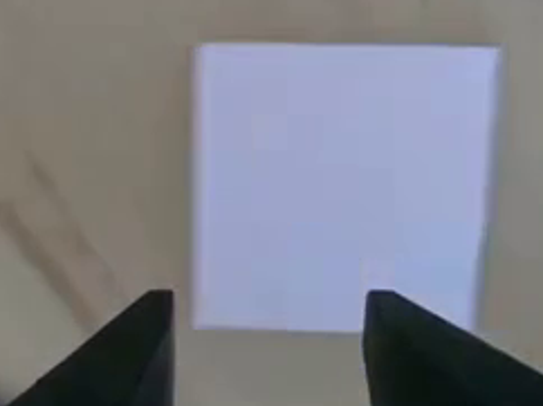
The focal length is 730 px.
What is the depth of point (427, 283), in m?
0.199
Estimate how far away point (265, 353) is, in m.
0.207
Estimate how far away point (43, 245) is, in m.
0.203
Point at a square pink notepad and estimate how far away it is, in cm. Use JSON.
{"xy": [346, 185], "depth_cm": 19.2}
